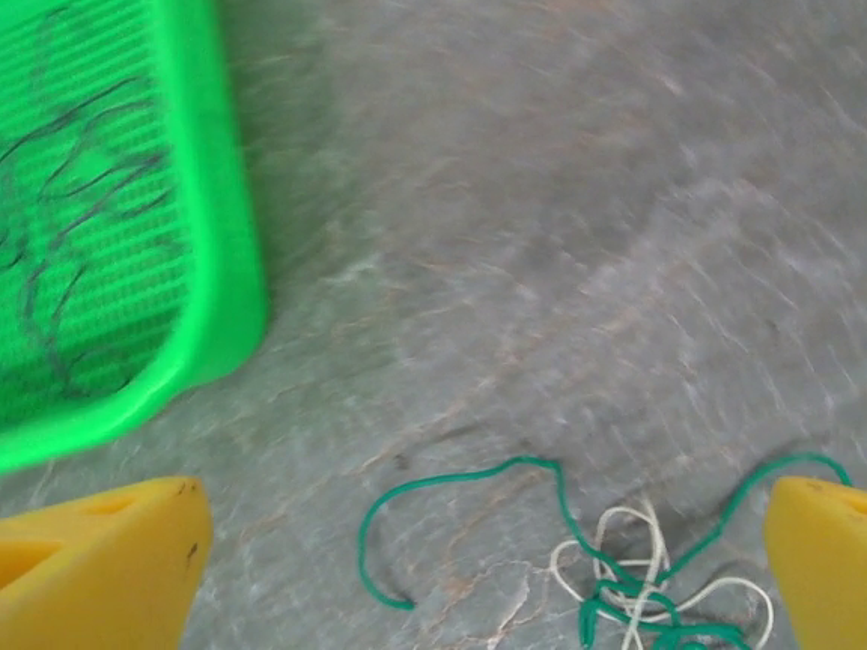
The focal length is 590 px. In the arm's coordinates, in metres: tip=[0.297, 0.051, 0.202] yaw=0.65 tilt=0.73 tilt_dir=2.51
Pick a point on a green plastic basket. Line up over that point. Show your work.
Green plastic basket: at (133, 303)
Spot straight below the gripper: (585, 454)
Gap right in the picture ≈ -0.251 m
Gap up in the picture ≈ 0.080 m
Picture right, in the arm's axes = (cos(yaw), sin(yaw)) = (cos(0.65), sin(0.65)) = (0.796, 0.605)
Picture up, in the arm's axes = (-sin(yaw), cos(yaw)) = (-0.605, 0.796)
Move = gap right × picture right + gap up × picture up = -0.251 × (0.796, 0.605) + 0.080 × (-0.605, 0.796) = (-0.248, -0.088) m
New position = tip + move = (0.297, 0.051) + (-0.248, -0.088) = (0.049, -0.037) m
Length of the move = √((-0.248)² + (-0.088)²) = 0.263 m
Lined up before moving (within 0.02 m)? 0.263 ≥ 0.02, so no
